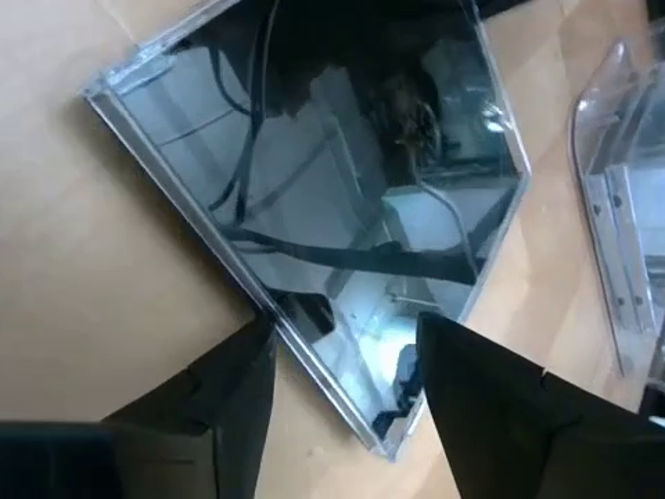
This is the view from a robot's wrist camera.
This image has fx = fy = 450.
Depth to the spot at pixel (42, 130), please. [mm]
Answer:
It's about 83 mm away.
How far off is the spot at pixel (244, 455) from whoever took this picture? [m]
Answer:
Estimated at 0.074 m.
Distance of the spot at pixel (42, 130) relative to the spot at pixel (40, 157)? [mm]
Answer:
approx 5 mm
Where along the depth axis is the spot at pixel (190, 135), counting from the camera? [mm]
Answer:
About 97 mm.
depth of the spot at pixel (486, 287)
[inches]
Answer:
Roughly 8.4 in from the viewpoint.
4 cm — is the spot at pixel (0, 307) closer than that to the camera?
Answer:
no
